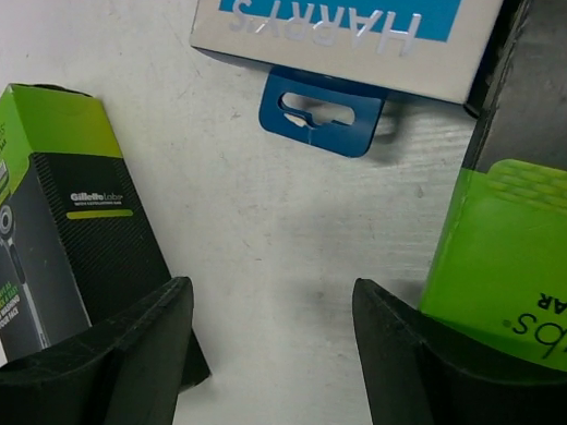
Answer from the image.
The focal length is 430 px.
Input: What's the depth to point (153, 93), in cm?
Output: about 24.0 centimeters
Input: Estimate how far from the lens point (402, 383) is. (in cm)
Output: about 9.1 centimeters
Input: So is point (433, 64) further from the camera than 9 centimeters, would you say?
Output: yes
